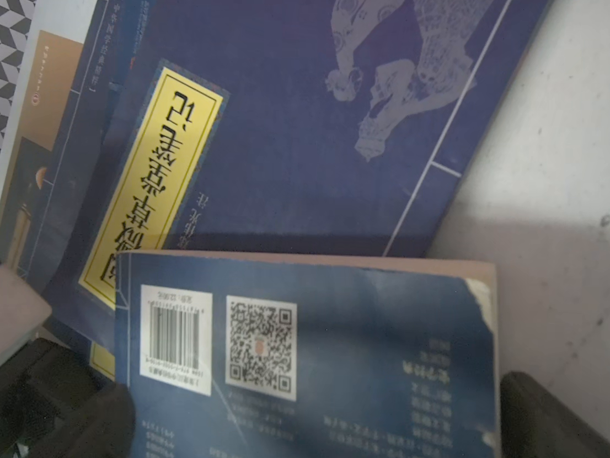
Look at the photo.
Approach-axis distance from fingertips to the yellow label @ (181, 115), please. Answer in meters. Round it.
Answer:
0.08 m
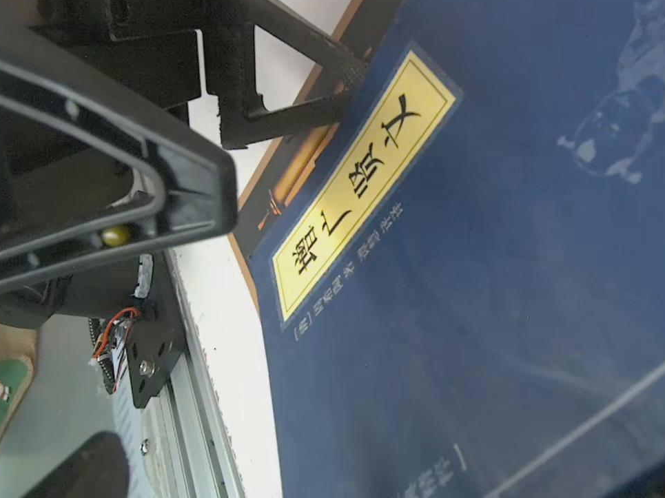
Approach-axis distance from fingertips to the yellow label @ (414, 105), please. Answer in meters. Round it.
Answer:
0.07 m
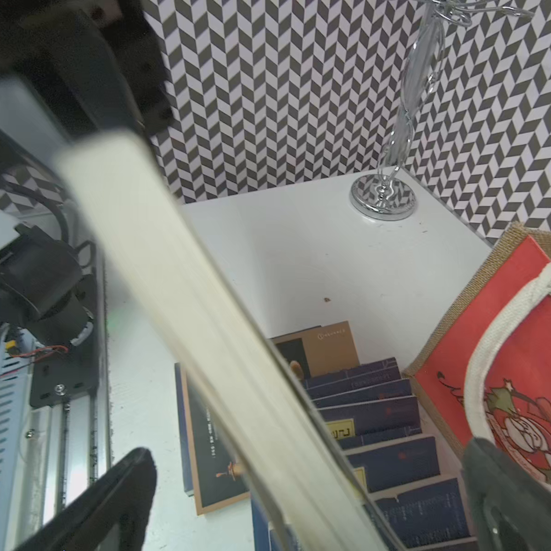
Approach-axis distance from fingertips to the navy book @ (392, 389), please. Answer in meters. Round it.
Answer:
0.20 m
